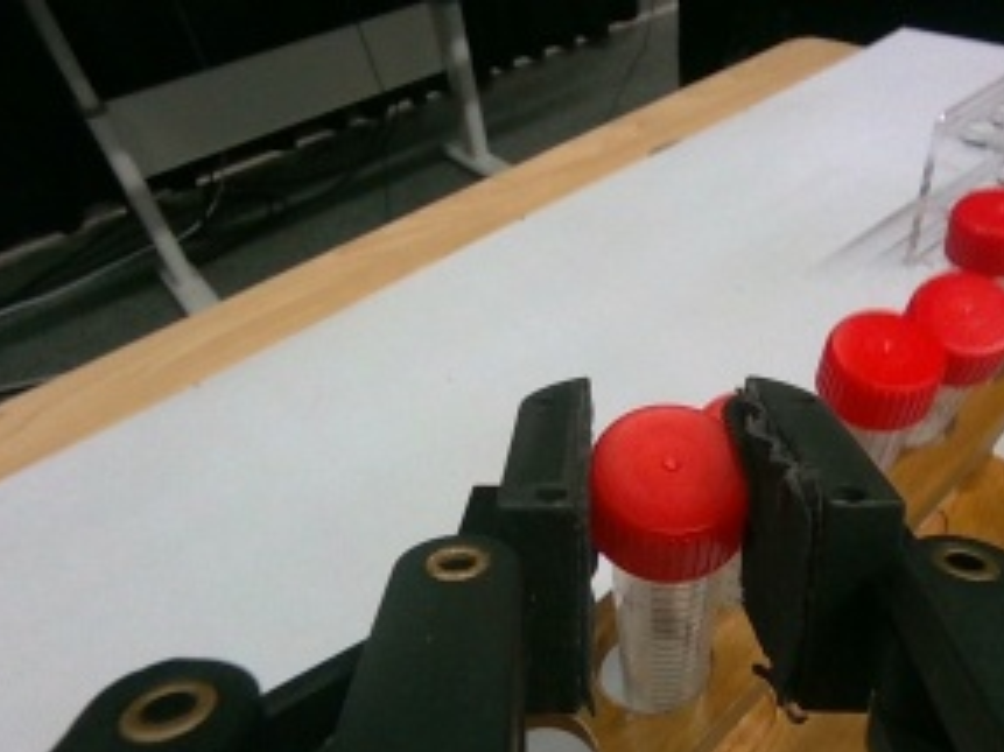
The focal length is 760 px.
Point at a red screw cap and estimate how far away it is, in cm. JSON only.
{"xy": [669, 494], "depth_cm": 9.2}
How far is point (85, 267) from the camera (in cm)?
168.4
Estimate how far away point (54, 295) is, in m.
1.636
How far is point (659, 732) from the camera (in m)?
0.134
